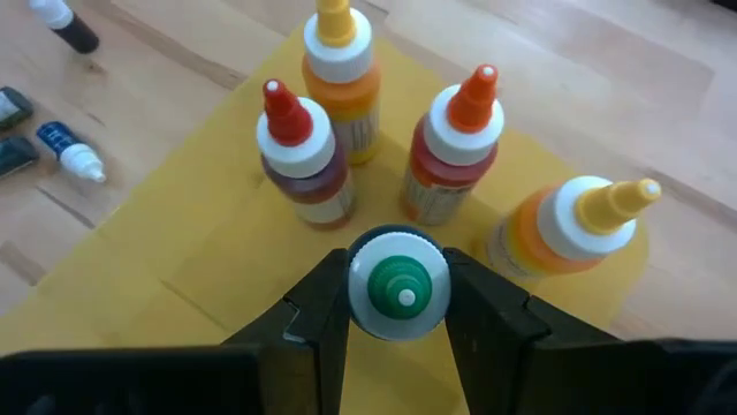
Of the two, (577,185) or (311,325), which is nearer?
(311,325)

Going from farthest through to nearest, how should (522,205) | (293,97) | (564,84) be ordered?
(564,84) > (522,205) > (293,97)

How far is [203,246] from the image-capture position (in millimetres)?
222

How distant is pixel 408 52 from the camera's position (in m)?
0.256

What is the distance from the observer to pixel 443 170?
0.145m

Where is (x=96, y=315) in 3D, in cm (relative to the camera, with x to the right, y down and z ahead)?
(-15.4, 6.3, 21.2)

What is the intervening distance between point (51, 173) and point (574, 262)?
0.976 feet

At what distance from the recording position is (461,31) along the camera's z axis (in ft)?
0.851

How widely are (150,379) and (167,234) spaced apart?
213 mm

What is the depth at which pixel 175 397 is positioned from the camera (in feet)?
0.118

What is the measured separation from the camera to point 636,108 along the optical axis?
24.0cm

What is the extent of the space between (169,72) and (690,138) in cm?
34.3

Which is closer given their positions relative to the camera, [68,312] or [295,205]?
[295,205]

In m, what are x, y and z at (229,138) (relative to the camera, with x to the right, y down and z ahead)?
(-0.088, -0.042, 0.240)

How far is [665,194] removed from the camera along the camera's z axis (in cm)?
22.3

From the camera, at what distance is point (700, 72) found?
246 mm

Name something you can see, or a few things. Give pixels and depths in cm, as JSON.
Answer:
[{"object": "green-capped bottle", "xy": [399, 284], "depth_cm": 8.8}]

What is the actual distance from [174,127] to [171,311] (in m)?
0.117
